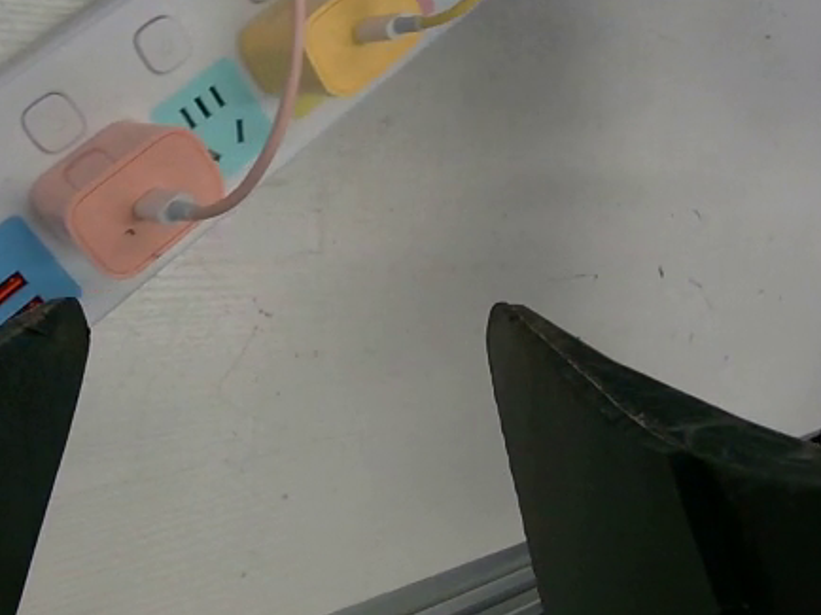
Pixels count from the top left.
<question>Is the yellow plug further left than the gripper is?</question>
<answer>No</answer>
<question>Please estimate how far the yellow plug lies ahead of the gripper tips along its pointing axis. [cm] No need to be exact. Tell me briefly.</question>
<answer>10 centimeters from the fingertips.</answer>
